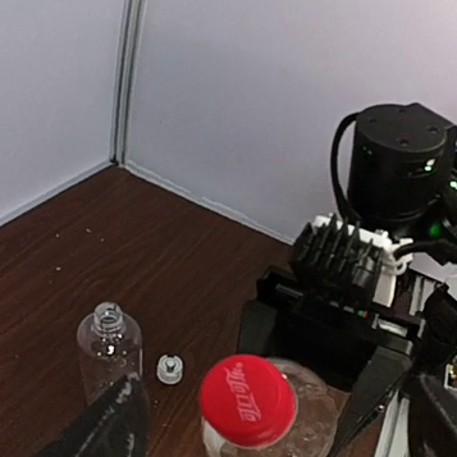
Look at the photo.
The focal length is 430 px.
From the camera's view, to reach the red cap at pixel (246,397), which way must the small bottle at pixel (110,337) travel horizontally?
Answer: right
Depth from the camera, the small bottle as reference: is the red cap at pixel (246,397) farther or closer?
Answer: closer
